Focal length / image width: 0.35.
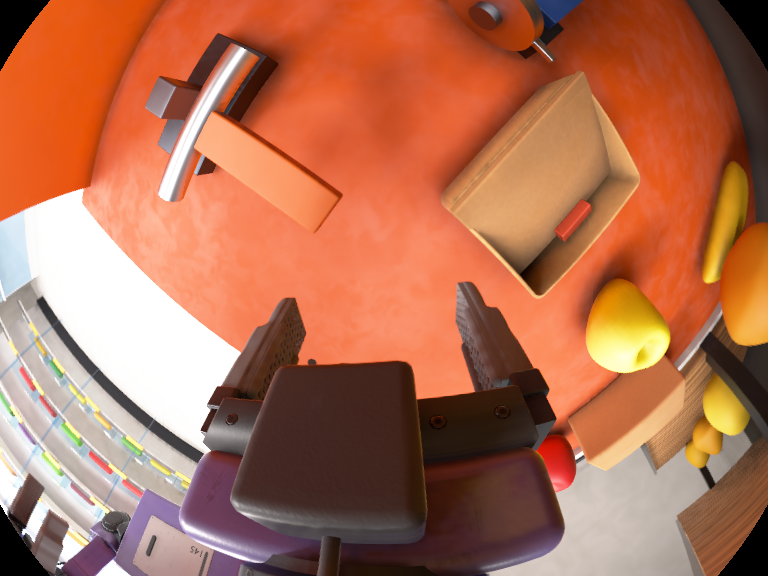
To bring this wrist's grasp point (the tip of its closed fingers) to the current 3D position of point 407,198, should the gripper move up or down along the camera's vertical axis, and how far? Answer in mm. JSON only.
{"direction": "up", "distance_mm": 100}

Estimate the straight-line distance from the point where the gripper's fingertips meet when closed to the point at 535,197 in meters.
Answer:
0.169

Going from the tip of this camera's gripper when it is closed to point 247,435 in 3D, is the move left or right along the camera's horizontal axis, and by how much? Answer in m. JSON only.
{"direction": "left", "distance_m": 0.034}

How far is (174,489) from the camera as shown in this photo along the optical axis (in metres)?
1.687

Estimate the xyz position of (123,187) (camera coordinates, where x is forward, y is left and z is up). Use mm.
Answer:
(234, 382, 147)

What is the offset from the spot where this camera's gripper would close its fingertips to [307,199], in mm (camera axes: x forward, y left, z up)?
(-6, 42, 67)

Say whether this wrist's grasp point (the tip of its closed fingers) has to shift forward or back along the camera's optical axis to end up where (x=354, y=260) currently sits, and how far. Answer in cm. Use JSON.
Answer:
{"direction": "forward", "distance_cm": 12.2}

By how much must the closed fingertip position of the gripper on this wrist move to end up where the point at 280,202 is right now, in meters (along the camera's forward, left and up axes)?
(-0.006, 0.060, 0.067)

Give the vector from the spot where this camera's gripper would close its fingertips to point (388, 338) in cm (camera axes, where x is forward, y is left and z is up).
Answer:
(16.6, -1.0, -4.9)

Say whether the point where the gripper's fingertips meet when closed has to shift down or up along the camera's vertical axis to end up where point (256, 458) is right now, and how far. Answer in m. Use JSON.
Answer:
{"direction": "down", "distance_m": 0.016}

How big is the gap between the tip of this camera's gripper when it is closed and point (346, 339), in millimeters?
182

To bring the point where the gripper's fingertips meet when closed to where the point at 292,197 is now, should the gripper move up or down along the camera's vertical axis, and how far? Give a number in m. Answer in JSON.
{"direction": "up", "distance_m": 0.069}

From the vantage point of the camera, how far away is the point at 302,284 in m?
0.295

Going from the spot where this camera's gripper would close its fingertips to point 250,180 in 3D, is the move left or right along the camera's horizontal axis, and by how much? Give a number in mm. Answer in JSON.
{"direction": "left", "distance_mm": 80}

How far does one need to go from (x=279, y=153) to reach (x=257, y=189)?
1.06 inches

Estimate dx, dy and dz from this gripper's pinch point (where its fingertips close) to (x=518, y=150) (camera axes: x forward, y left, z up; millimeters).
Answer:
(4, -104, 115)

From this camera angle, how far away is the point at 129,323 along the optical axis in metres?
1.384

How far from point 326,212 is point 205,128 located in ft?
0.349

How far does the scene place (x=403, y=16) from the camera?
160mm
